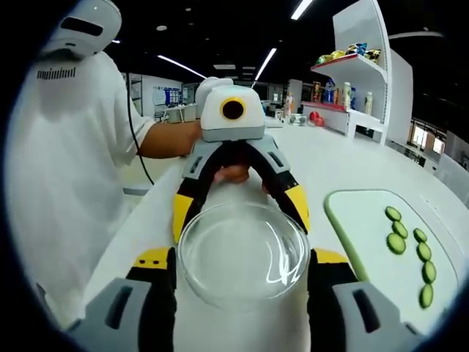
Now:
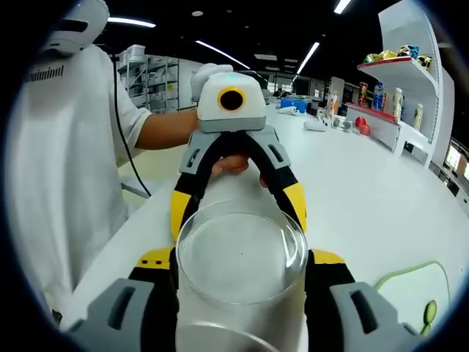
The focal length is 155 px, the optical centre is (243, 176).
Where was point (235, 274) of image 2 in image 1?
[237, 194]
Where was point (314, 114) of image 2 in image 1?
[273, 116]
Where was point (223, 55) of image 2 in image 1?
[184, 68]
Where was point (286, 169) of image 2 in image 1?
moved
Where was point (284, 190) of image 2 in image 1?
moved
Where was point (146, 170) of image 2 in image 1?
hidden
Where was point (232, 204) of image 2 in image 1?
moved
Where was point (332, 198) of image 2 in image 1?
[287, 161]
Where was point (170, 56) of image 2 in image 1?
[133, 72]
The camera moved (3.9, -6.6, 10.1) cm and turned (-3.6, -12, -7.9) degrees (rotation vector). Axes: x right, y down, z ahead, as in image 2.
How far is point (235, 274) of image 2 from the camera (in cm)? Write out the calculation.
Match in image 1: (237, 194)
Lens distortion: too large to triangulate
Depth by eye ~ 10.6 cm
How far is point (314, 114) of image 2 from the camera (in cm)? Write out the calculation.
Match in image 1: (273, 116)
Lens distortion: too large to triangulate
Depth by eye ~ 96.2 cm
